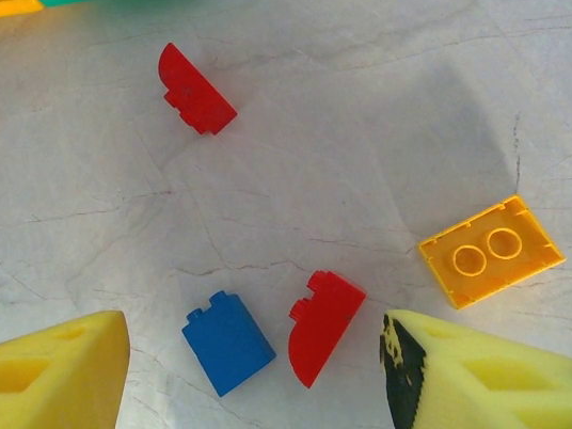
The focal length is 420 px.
Prompt: Splitting the photo down the middle, which half would be wrong to throw away if the upturned yellow brick @ 490,250 is needed, left or right?
Response: Right.

Prompt: Suppose a tracker confused the two and placed the curved red brick @ 324,328 at the blue brick @ 228,340's location. In the image, is its error toward the left or right?
Response: Left.

Prompt: Sorting by position in the frame with the lowest in the image listed first, which of the curved red brick @ 324,328 or the upturned yellow brick @ 490,250 comes first?
Response: The curved red brick.

Prompt: A person stands across from the camera looking straight at it. To that person, is the upturned yellow brick @ 490,250 on the right or left side of the curved red brick @ 324,328?
Response: Left.

